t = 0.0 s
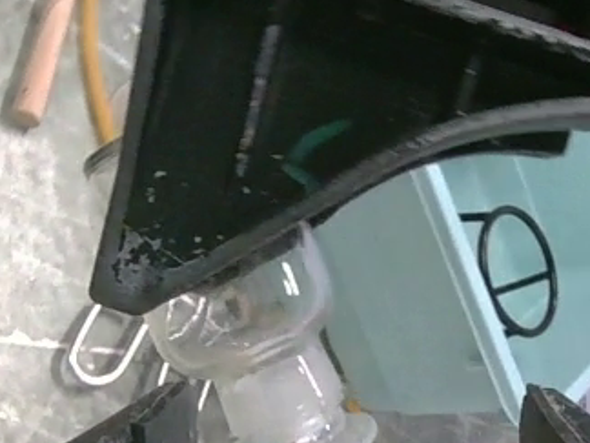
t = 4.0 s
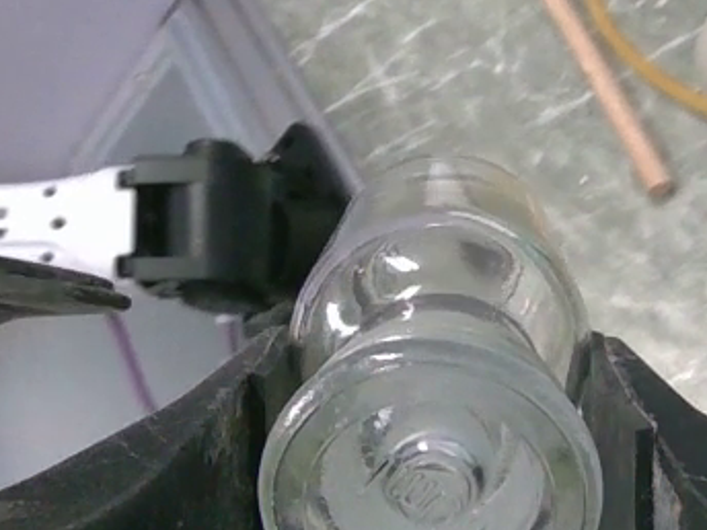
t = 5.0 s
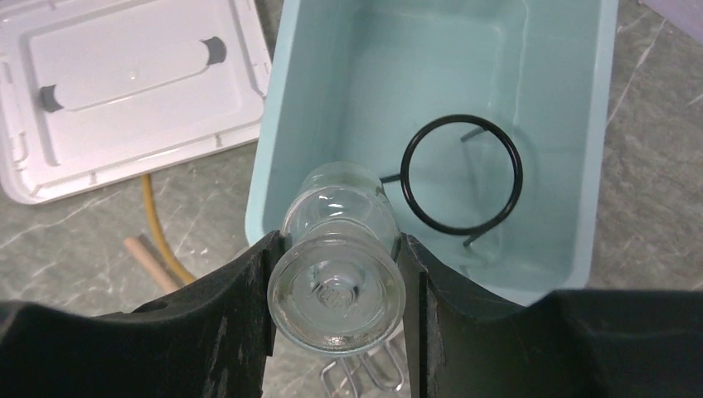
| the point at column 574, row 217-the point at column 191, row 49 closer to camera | point at column 574, row 217 |
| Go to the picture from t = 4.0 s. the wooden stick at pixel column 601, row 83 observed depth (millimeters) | 456 |
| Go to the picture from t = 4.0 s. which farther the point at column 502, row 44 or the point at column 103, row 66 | point at column 103, row 66 |
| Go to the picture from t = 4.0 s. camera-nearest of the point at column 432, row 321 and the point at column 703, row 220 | point at column 432, row 321 |
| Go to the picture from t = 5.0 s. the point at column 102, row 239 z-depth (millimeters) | 369 |
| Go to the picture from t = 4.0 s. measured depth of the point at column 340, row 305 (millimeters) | 129 |
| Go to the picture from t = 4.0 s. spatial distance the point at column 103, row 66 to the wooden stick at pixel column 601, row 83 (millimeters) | 465 |
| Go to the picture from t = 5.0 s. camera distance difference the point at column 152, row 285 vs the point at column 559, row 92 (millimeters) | 100 |
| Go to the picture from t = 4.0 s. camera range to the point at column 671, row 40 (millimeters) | 444 |
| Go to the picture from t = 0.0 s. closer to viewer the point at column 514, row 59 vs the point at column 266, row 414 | point at column 514, row 59 |
